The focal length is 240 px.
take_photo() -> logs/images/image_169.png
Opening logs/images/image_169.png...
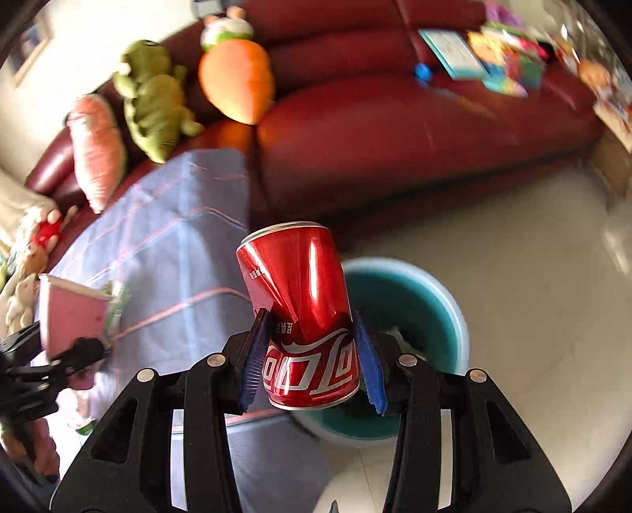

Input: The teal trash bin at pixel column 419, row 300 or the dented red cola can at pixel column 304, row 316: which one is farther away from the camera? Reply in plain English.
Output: The teal trash bin lies farther out.
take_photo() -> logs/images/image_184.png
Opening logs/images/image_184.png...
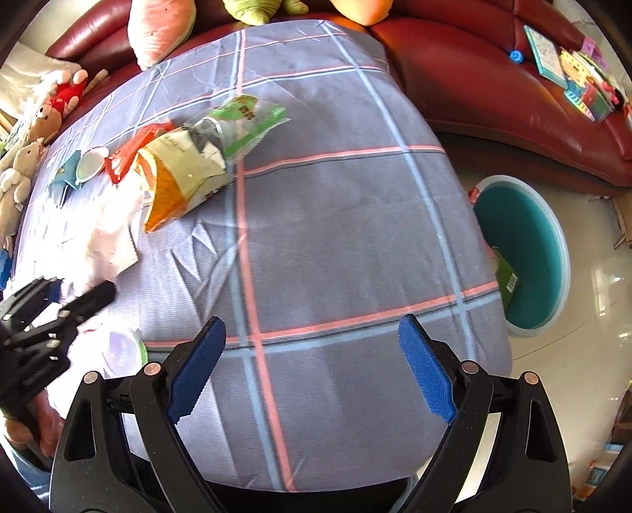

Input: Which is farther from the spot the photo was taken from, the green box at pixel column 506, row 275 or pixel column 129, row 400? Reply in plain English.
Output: The green box at pixel column 506, row 275 is further.
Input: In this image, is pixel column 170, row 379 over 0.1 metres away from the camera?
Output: No
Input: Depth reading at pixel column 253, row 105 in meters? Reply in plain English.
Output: 0.204 metres.
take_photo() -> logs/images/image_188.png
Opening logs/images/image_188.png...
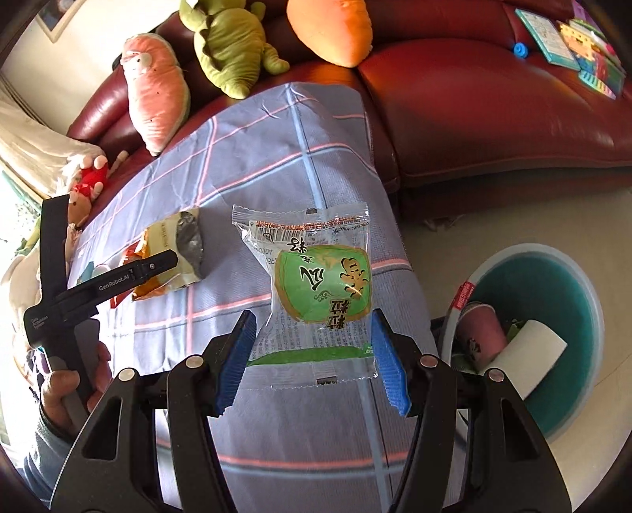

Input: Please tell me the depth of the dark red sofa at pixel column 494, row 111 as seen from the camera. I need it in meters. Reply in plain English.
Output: Its depth is about 0.302 metres.
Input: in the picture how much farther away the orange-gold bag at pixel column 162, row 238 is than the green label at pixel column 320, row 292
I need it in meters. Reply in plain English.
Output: Close to 0.134 metres.
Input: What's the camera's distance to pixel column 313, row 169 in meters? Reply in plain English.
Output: Approximately 0.254 metres.
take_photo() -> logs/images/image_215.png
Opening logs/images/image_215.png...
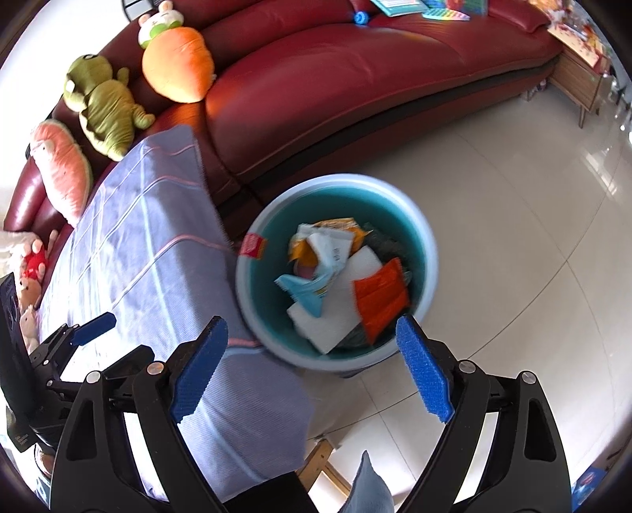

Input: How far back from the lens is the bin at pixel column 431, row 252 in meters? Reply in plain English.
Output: I'd estimate 0.231 metres.
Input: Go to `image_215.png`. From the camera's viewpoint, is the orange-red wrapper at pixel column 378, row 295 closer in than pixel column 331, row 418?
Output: Yes
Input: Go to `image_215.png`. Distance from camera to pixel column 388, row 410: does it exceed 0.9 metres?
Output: No
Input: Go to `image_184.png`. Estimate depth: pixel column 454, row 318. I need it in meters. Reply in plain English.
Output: It's 0.166 metres away.
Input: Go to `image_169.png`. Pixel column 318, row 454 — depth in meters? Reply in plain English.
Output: I'd estimate 0.191 metres.
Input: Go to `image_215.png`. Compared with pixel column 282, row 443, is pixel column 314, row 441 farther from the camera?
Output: Yes
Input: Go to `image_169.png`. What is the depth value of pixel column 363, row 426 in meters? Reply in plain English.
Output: Roughly 0.246 metres from the viewpoint.
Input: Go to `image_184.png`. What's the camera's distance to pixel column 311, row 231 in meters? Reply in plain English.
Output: About 0.194 metres.
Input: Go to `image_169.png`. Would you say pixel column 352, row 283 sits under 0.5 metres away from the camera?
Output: Yes
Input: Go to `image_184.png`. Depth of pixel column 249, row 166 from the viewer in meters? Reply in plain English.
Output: About 0.218 metres.
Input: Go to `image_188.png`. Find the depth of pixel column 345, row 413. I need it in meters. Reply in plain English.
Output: About 0.146 metres.
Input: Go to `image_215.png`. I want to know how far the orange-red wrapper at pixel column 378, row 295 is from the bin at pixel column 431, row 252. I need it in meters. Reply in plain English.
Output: Roughly 0.084 metres in a straight line.
